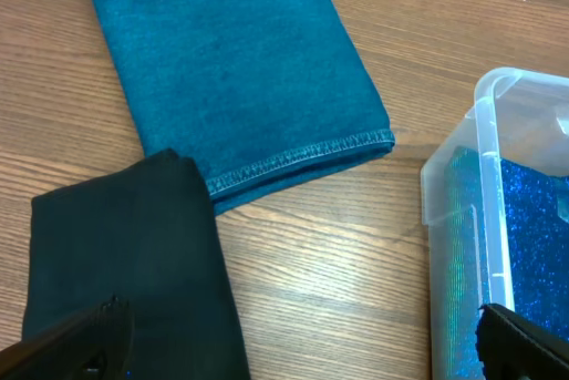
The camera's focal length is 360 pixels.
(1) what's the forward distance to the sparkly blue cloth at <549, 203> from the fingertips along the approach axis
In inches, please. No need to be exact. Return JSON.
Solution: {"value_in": 8}
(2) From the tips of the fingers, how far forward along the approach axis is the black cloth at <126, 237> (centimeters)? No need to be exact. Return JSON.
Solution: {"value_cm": 15}
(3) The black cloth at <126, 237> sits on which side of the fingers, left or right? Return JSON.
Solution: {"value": "left"}
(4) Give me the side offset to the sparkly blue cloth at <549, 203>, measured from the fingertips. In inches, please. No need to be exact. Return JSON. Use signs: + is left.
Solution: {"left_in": -9}
